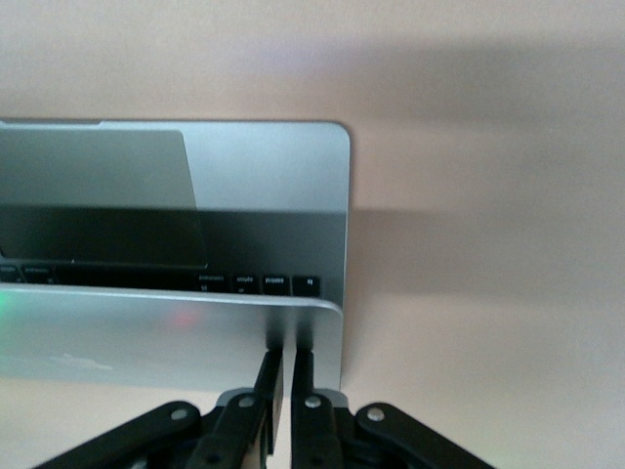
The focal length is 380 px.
[request] between the spot at column 553, row 428 and the lid located at column 146, row 332 which is further from camera
[reply] The spot at column 553, row 428
[request] Which one is more in the foreground, the spot at column 458, row 421 or the spot at column 561, row 87?
[reply] The spot at column 561, row 87
[request] How far are the spot at column 145, row 332 and the lid located at column 146, row 332 from each other?
[reply] Approximately 1 mm
[request] What depth does the camera see the spot at column 342, row 425 at?
[reply] Approximately 113 mm
